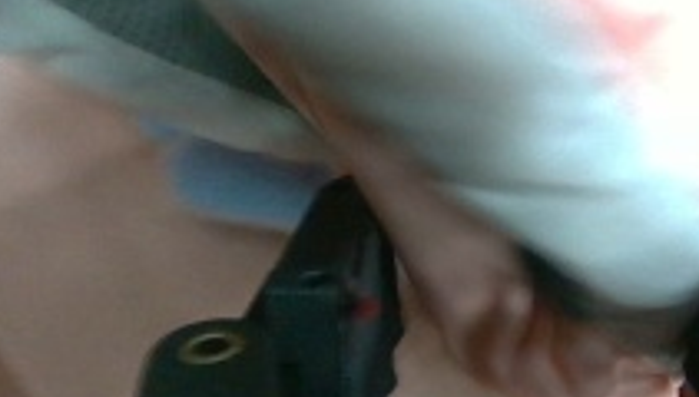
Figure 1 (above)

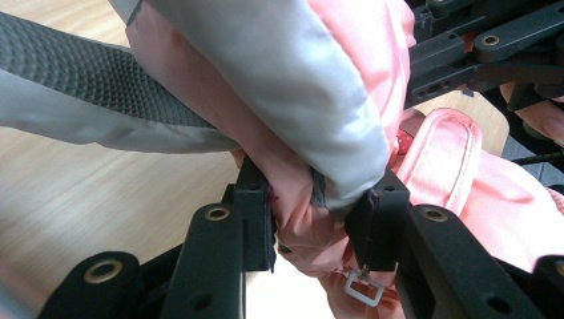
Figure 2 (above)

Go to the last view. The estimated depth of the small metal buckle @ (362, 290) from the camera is 0.103 metres.
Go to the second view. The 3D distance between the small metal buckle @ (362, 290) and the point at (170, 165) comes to 0.203 metres.
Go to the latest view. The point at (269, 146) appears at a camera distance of 0.084 metres.
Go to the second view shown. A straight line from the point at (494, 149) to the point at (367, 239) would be 0.430 metres long.
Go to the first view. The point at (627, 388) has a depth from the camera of 0.098 metres.
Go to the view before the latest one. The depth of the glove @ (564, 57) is 0.067 metres.
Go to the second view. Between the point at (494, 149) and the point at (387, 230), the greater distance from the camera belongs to the point at (494, 149).
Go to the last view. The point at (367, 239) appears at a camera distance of 0.080 metres.
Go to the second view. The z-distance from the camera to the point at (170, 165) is 0.255 metres.
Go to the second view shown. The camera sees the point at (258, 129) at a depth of 0.083 metres.
